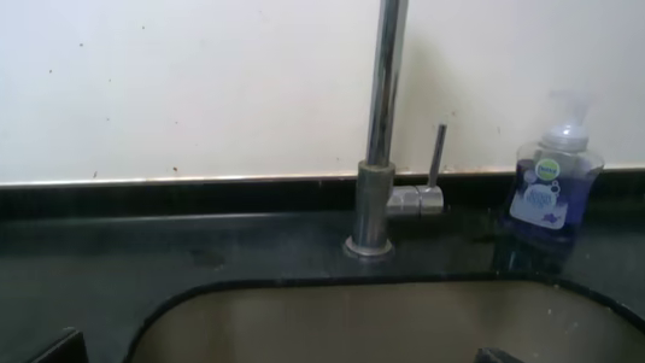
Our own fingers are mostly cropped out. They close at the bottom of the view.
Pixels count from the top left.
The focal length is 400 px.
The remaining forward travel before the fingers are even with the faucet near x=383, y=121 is 0.29 m.
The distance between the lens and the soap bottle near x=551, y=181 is 0.41 m.
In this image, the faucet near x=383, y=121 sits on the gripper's right.
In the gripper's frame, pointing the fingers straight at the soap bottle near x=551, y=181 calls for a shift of 0.28 m right and 0.08 m down.
